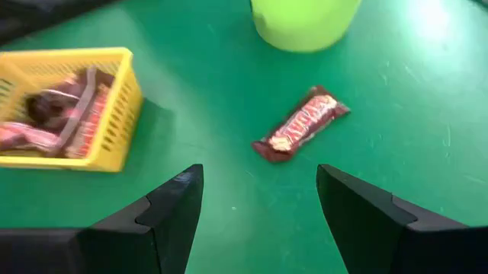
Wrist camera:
- Compared with the gripper, is the dark brown candy bar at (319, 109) farther left?
- no
- Which way in the image, up or down, should the robot move the basket at (33, 69) to put it at the green bucket at (300, 25)?
- up
- From the basket at (33, 69), is the gripper toward the left or right edge of the image?
- right
- To put the green bucket at (300, 25) where the basket at (33, 69) is, should it go right or left in the photo?
- left
- To reach the green bucket at (300, 25) in this image, which way should the dark brown candy bar go vertically?
- up
